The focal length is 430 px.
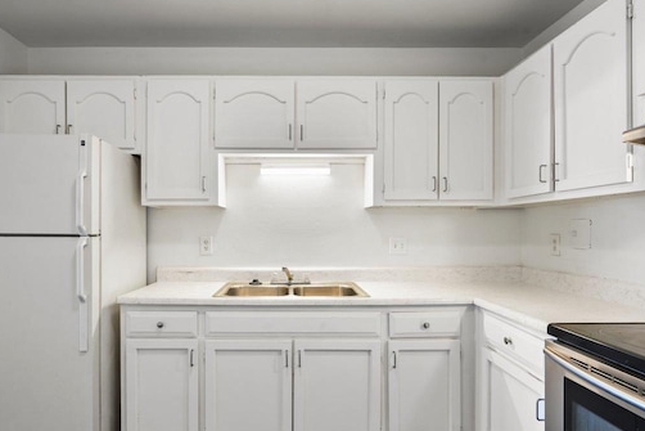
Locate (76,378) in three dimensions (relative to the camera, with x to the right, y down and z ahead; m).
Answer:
(-1.15, 0.76, 1.90)

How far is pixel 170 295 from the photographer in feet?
7.10

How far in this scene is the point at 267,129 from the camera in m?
2.52

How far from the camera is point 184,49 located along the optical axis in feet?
9.22

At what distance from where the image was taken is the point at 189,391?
2076 millimetres

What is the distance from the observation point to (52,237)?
1.91 metres

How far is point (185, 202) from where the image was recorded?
2478 mm

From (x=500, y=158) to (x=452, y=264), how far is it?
0.73 metres

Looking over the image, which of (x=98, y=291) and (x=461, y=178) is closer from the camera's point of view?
(x=98, y=291)

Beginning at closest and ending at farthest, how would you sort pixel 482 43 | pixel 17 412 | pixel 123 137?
pixel 17 412 < pixel 123 137 < pixel 482 43

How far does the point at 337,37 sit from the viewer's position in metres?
2.74

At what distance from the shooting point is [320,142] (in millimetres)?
2534

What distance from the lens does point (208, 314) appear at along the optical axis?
6.93 feet

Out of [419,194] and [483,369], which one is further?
[419,194]

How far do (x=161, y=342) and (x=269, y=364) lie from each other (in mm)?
550

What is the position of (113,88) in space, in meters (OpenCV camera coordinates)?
(-1.21, -0.74, 2.46)

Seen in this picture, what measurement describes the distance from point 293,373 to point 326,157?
130 cm

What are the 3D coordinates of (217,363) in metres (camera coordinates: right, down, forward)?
(-0.52, 0.74, 2.10)

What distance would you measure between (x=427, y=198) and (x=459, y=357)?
898 mm

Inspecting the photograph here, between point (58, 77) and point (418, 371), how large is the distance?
257 cm

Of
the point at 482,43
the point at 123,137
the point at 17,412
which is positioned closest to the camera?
the point at 17,412

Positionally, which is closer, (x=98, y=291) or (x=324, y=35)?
(x=98, y=291)

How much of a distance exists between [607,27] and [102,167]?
86.4 inches
